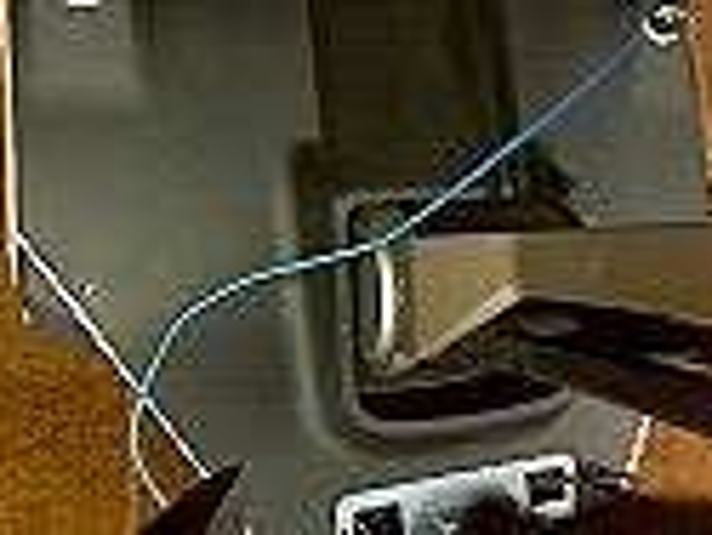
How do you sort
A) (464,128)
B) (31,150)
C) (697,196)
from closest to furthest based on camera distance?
(31,150) → (464,128) → (697,196)

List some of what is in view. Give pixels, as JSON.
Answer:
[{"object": "blue cable", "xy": [310, 264]}]

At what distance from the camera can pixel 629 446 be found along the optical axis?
0.485 m

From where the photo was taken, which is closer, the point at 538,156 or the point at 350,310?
the point at 350,310

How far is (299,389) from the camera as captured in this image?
1.271ft

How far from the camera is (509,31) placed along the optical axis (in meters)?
0.497

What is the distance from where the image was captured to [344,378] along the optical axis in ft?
1.223

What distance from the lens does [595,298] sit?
22.0cm

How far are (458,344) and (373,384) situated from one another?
15.3 centimetres

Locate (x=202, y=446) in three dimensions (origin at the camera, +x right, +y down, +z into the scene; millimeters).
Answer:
(-112, 131, 369)

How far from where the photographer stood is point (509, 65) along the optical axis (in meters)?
0.497

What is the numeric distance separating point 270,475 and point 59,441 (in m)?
0.393

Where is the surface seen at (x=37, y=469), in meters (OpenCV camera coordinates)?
(-0.395, 0.251, 0.613)

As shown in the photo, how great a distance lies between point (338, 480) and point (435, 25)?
0.423 m

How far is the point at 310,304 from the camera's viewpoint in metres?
0.385

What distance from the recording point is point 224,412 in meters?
0.374

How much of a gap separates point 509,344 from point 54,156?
32.9cm
